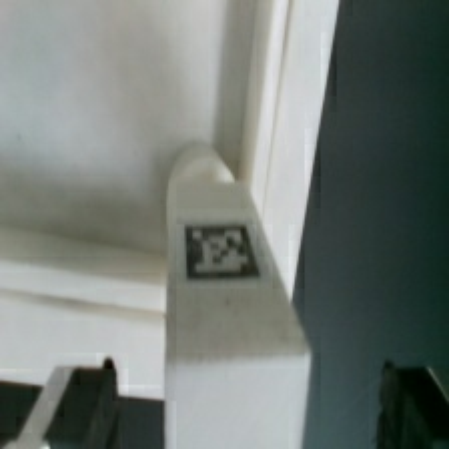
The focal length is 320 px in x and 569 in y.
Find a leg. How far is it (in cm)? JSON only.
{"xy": [225, 301], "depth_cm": 7.6}
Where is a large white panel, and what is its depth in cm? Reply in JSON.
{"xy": [101, 141], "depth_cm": 14.8}
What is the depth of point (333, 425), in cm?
20.6
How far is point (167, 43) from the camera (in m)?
0.15
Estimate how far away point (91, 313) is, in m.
0.13
